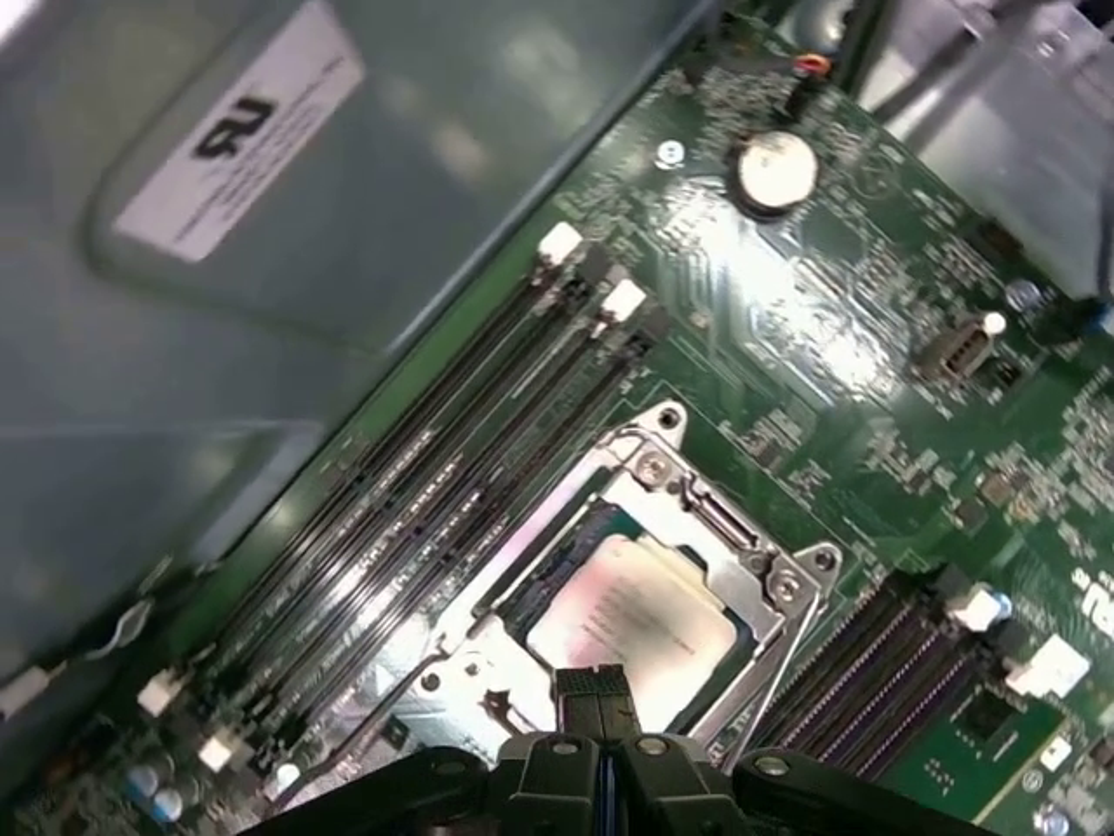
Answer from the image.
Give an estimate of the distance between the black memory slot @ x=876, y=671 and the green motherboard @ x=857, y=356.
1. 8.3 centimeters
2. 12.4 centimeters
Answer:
1. 8.3 centimeters
